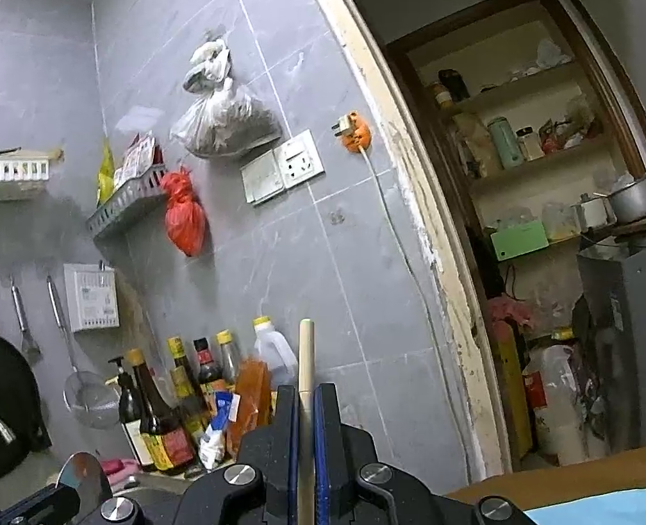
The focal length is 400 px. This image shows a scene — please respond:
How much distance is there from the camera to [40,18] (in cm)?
87.8

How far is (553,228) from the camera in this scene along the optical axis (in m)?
1.599

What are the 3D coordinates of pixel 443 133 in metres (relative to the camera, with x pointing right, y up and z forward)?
(0.584, 0.626, 1.773)

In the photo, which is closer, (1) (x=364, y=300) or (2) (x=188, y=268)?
(1) (x=364, y=300)

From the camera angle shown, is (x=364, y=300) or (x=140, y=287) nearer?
(x=364, y=300)

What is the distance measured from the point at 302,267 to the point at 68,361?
0.589 meters

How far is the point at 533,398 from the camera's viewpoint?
1.314 metres

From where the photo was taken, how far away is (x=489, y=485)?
348 mm

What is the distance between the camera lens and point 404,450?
65.7cm

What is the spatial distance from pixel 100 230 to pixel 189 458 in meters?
0.600

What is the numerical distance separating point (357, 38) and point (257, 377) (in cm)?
64.5

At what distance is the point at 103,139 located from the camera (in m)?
1.026

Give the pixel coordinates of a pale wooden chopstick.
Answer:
[306, 504]

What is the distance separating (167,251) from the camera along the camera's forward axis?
0.915 meters

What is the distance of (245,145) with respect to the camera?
2.338 ft

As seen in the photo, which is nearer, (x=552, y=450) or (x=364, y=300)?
(x=364, y=300)

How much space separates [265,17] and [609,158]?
1.684 meters

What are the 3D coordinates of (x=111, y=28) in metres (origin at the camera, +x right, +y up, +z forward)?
(-0.688, 0.810, 1.015)
